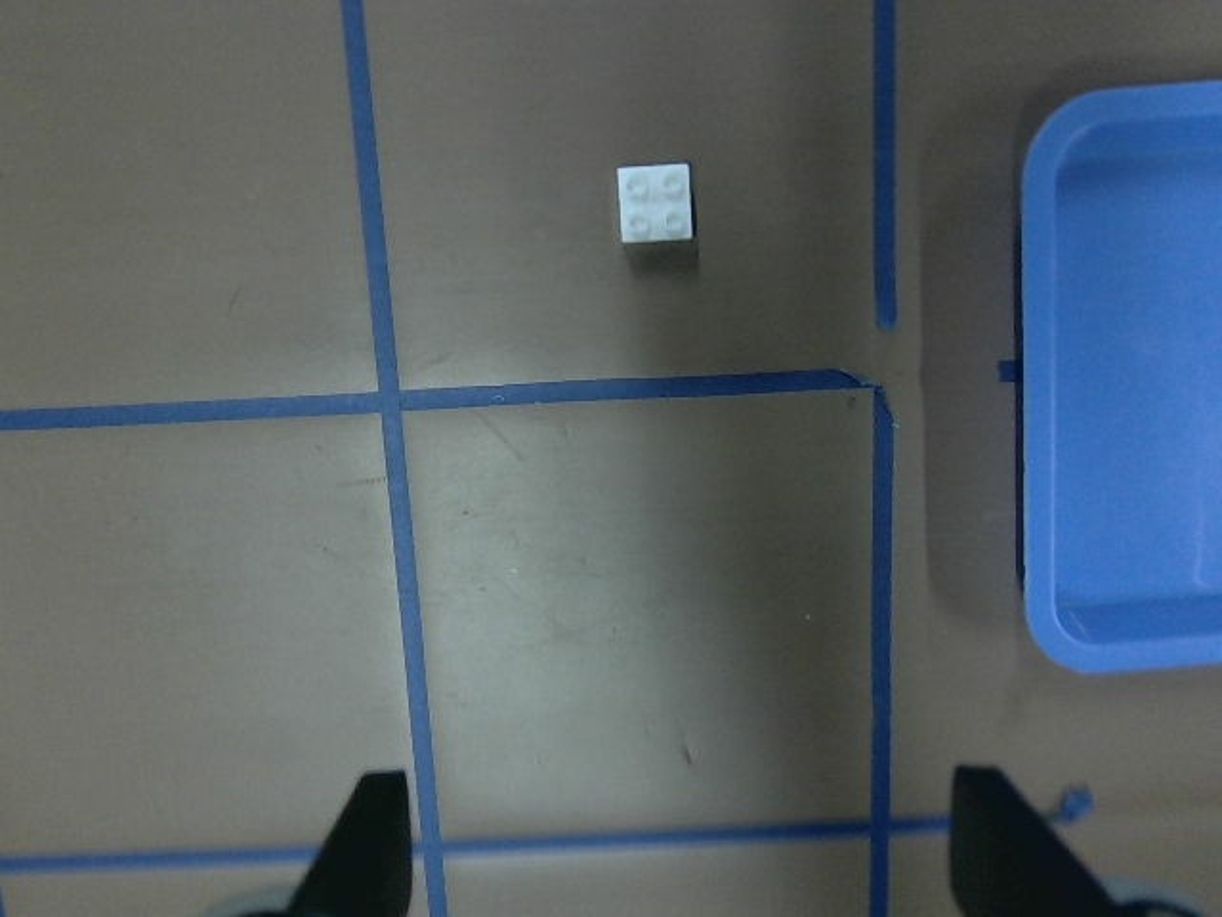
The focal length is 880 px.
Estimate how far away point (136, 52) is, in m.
0.38
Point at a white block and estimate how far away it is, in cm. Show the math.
Location: (655, 191)
Edge pixels: (653, 164), (657, 240)
Size in pixels = √((657 - 653)² + (240 - 164)²) = 76 px
Physical size ≈ 3.3 cm
Depth = focal length · physical size / size in pixels = 880 · 3.3 / 76 = 38.2 cm
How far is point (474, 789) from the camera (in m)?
0.45
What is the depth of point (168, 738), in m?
0.44
